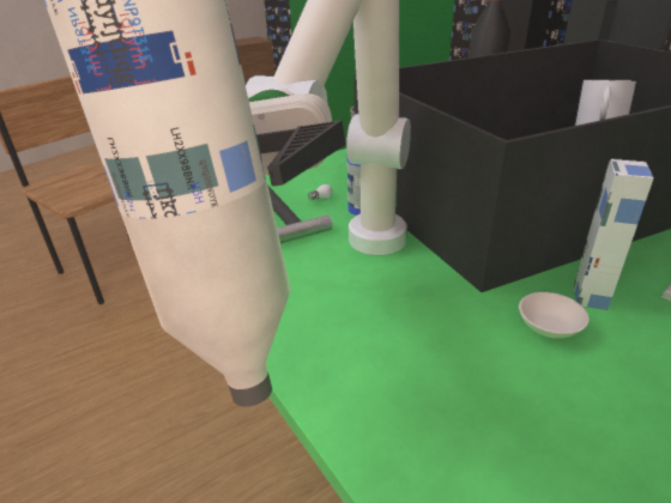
**Question:** More than 100cm between the camera and the hammer seen at (x=294, y=223)?
**Answer:** no

**Question:** What's the distance from my viewpoint to the bottle seen at (x=180, y=157)? A rough figure will do.
**Answer:** It's roughly 25cm from the lens.

**Question:** How much distance separates the camera from the bowl seen at (x=552, y=315)? A rough figure will do.
**Answer:** The camera is 65cm from the bowl seen at (x=552, y=315).

**Question:** What's the z-distance of point (x=430, y=375) from the camera? A rough figure will do.
**Answer:** That's 58cm.

**Question:** I'd like to know which is nearer the camera: point (x=556, y=479) or point (x=632, y=204).
**Answer:** Point (x=556, y=479) sits closer.

**Question:** i need the depth for point (x=639, y=40)
A rough figure will do.
**Answer:** The depth is 110cm.

**Question:** I'd like the distance from the camera to the box seen at (x=611, y=231). A rough figure will do.
**Answer:** Depth: 61cm.

